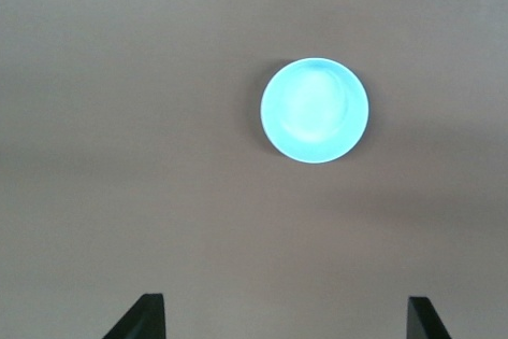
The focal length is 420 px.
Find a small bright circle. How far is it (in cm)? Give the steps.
Position in the image: (315, 110)
Opposite edges: (260, 110), (368, 110)
Span in the image = 368 - 260 = 108 px
Physical span ~ 12.4 cm
Distance = focal length * physical span / span in the image = 420 * 12.4 / 108 = 48.2 cm
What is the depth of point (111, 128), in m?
0.50
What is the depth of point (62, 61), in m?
0.47
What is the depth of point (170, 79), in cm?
48.6
